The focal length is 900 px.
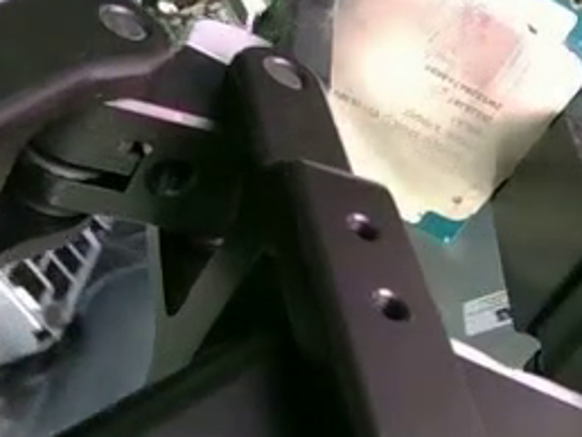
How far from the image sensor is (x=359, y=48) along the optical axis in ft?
0.480

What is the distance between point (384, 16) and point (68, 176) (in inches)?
2.39

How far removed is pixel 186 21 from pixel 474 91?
232 millimetres

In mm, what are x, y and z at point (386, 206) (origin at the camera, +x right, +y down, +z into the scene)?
(10, -1, 96)

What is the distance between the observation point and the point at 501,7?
0.140m

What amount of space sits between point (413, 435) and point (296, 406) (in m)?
0.012

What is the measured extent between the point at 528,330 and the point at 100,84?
0.252ft

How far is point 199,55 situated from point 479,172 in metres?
0.061

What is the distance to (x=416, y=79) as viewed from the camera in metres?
0.149

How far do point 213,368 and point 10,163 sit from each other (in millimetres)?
34

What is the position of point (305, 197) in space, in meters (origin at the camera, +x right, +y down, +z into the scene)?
(0.002, -0.002, 0.091)

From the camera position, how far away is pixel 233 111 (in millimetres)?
110

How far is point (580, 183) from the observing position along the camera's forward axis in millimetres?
139

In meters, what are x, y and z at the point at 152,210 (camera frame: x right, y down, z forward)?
(-0.017, -0.001, 0.113)

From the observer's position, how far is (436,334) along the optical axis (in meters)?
0.082

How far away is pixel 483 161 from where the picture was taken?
0.158 m

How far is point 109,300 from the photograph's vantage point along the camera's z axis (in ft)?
1.378

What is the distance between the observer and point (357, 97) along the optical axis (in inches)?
5.98
